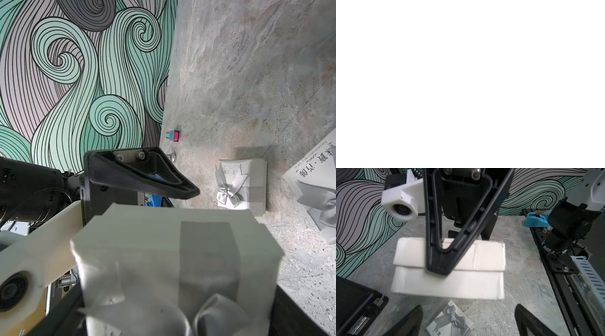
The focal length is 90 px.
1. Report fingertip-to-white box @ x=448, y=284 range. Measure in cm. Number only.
5.1
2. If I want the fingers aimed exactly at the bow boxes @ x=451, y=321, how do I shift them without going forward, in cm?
left 3.8 / down 12.4
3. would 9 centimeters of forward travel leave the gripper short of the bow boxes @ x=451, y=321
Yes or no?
no
